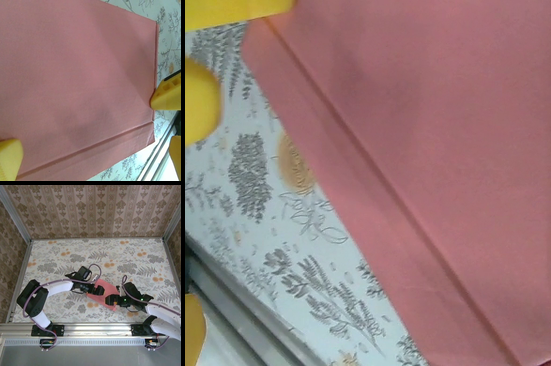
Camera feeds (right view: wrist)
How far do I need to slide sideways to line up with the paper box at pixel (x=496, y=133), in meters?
0.032 meters to the right or so.
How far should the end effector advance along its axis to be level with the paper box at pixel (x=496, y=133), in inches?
It's 1.0 inches.
